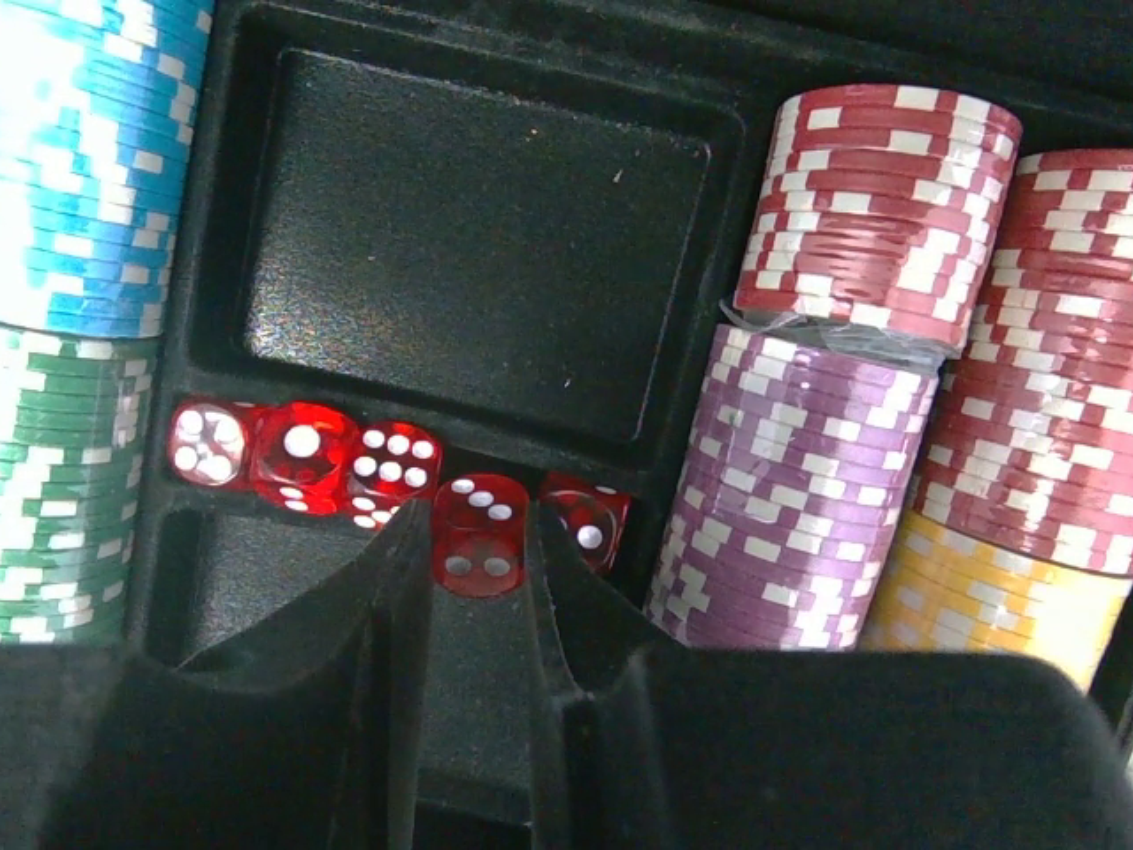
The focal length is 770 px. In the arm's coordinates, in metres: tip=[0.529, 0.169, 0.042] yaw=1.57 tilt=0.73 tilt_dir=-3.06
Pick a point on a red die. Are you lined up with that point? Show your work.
Red die: at (482, 549)
Going straight down, the gripper lands at: (481, 509)
Gap right in the image ≈ 0.001 m
Gap up in the image ≈ -0.008 m
Image right, in the arm's axes = (cos(yaw), sin(yaw)) = (cos(1.57), sin(1.57)) = (0.001, 1.000)
Image up, in the arm's axes = (-sin(yaw), cos(yaw)) = (-1.000, 0.001)
Move = gap right · image right + gap up · image up = 0.001 · (0.001, 1.000) + (-0.008) · (-1.000, 0.001) = (0.008, 0.001) m
Target = tip + move = (0.529, 0.169) + (0.008, 0.001) = (0.537, 0.170) m
Length of the move = √(0.008² + 0.001²) = 0.008 m
Lined up (within 0.02 m)? 0.008 < 0.02, so yes
